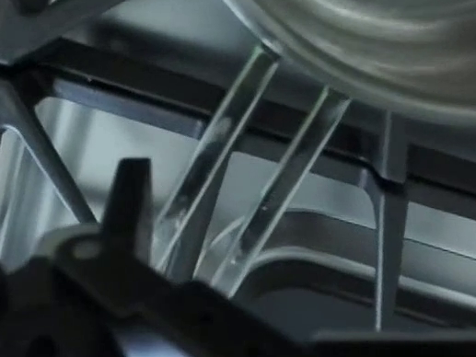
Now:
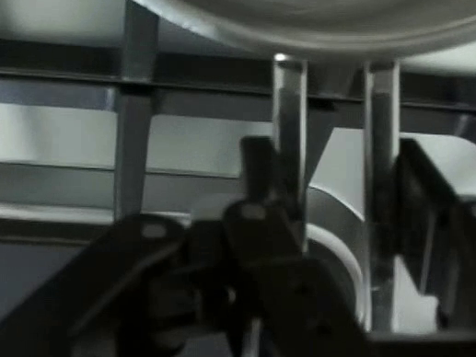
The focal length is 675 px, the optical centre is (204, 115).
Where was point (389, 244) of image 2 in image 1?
on the gripper
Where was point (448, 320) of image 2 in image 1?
on the gripper
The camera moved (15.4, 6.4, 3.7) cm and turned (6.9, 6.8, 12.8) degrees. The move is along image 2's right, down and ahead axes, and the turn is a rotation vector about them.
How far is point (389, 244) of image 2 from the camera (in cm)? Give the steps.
Same point in image 1: it moves with the camera, so can't triangulate
Depth by eye ≈ 15.8 cm
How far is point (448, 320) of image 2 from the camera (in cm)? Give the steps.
Same point in image 1: it moves with the camera, so can't triangulate
Depth by eye ≈ 12.8 cm
